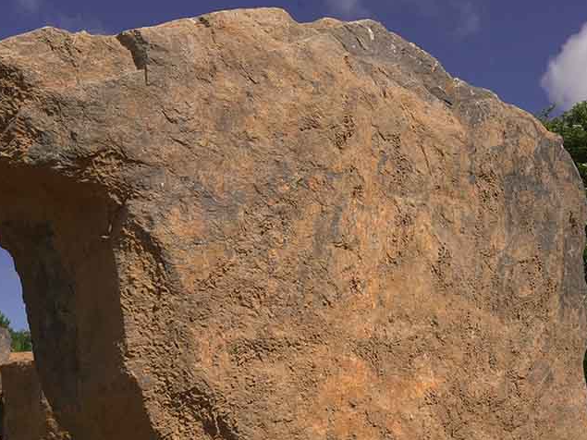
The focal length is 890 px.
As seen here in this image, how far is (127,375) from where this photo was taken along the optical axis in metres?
2.80

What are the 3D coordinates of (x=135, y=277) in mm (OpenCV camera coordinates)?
(-500, 183, 2826)

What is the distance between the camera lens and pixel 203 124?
2.99 meters

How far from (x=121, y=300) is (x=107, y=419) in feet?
1.52

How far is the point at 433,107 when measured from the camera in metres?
3.74

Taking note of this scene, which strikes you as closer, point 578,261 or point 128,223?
point 128,223

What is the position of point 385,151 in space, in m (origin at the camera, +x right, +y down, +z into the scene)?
(0.35, -0.27, 3.45)

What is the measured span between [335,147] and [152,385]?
1.09 m

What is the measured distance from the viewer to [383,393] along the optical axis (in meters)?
3.26

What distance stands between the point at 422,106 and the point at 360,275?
0.86m

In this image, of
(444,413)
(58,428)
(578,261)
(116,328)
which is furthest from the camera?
(58,428)

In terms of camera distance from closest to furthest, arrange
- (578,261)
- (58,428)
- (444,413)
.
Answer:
1. (444,413)
2. (578,261)
3. (58,428)

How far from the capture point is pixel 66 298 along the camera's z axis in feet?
10.5

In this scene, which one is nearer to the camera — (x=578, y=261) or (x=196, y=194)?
(x=196, y=194)

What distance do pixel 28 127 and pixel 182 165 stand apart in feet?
1.62

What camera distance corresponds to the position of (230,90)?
10.1 feet

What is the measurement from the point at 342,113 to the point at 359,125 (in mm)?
86

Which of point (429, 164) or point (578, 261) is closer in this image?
point (429, 164)

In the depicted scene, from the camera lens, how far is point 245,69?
3151mm

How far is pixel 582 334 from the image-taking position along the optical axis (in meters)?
4.19

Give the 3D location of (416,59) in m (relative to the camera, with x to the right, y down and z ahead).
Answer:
(0.53, -0.69, 3.87)

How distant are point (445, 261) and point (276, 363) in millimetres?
919

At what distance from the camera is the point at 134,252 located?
9.30ft
